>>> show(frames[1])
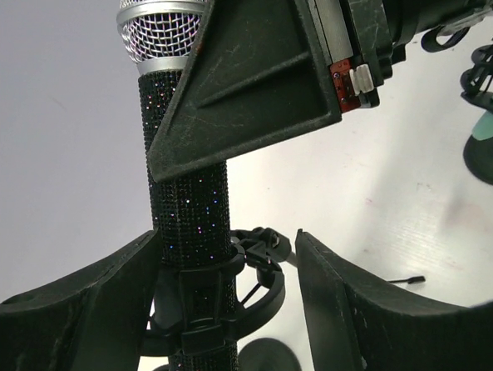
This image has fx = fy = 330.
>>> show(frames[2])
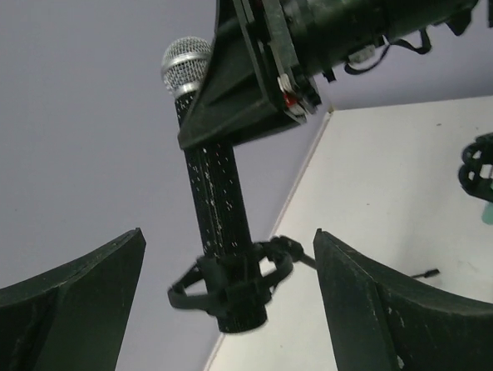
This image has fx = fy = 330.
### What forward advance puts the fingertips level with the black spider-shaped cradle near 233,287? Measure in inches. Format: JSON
{"estimate_in": 0.8}

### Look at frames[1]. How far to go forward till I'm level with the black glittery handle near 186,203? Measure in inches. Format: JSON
{"estimate_in": 0.5}

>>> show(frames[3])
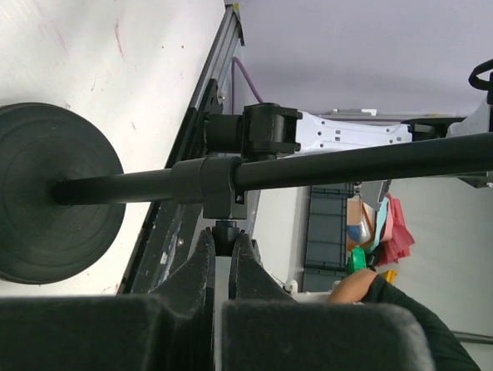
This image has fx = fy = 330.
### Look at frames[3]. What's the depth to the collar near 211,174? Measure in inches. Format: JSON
{"estimate_in": 4.7}

